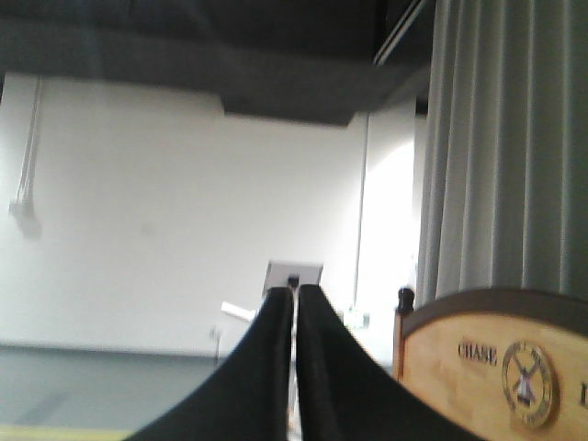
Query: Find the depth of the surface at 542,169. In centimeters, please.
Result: about 107.1 cm
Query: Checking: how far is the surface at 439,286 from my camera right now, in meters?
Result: about 1.391 m
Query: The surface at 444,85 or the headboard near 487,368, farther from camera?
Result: the surface at 444,85
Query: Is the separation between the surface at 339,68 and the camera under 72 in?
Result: no
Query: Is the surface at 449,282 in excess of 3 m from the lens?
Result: no
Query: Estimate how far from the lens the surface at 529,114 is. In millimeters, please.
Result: about 1117 mm
